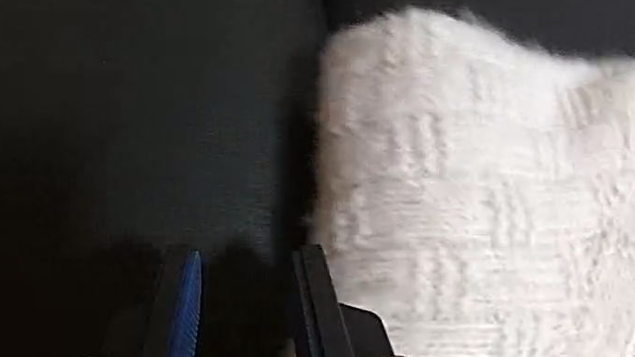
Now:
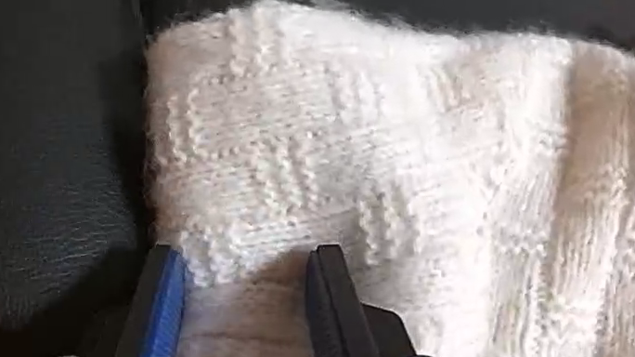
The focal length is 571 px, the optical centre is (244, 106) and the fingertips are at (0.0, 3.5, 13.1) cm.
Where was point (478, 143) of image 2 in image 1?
[605, 157]
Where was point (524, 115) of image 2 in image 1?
out of view
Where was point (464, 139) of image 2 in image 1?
[592, 153]
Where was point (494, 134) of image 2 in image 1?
[619, 150]
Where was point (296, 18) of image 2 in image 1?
[445, 23]
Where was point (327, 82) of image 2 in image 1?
[469, 86]
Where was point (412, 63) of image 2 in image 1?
[547, 79]
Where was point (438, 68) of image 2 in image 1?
[570, 85]
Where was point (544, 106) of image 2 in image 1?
out of view
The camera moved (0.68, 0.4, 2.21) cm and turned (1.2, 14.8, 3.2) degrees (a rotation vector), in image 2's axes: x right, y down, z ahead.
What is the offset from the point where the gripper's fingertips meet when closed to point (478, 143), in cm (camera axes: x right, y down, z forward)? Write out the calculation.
Same point in image 1: (605, 157)
Lens distortion: too large to triangulate
Estimated depth ≈ 14.1 cm
Right of the camera ≈ 6.1 cm
Down from the camera ≈ 1.0 cm
Offset = (right, down, depth) - fingertips = (6.1, 1.0, 14.1) - (0.0, 3.5, 13.1) = (6.1, -2.5, 1.0) cm
Between the fingers? no
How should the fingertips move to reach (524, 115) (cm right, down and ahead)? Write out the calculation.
Same point in image 1: out of view, so can't triangulate
Estimated depth ≈ 14.9 cm
Right of the camera ≈ 8.0 cm
Down from the camera ≈ 0.3 cm
Offset = (right, down, depth) - fingertips = (8.0, 0.3, 14.9) - (0.0, 3.5, 13.1) = (8.0, -3.2, 1.8) cm
Between the fingers? no
